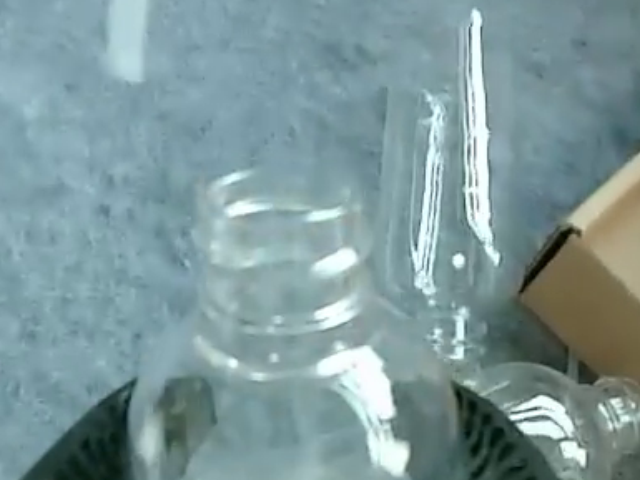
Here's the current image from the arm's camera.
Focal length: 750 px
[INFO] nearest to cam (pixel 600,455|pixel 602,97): pixel 600,455
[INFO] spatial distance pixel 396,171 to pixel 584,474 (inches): 4.3
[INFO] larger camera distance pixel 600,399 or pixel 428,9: pixel 428,9
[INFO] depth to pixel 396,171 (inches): 9.6
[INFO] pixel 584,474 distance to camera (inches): 7.0
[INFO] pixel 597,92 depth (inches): 10.7
